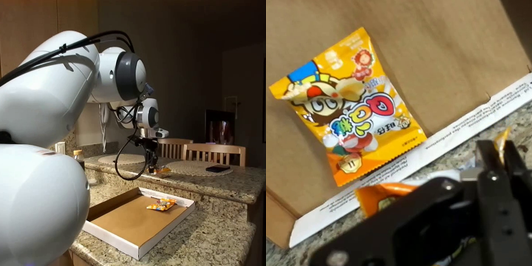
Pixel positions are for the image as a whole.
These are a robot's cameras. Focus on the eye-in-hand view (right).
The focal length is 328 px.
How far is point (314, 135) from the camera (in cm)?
29.1
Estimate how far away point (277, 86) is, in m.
0.27
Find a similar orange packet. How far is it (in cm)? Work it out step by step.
Location: (347, 106)
Opposite edges: (315, 57), (383, 163)
Size in the image = √((383 − 315)² + (163 − 57)²) = 126 px
Real size ≈ 11.0 cm
Depth = focal length × real size / size in the image = 328 × 11.0 / 126 = 28.6 cm
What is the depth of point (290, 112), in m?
0.30
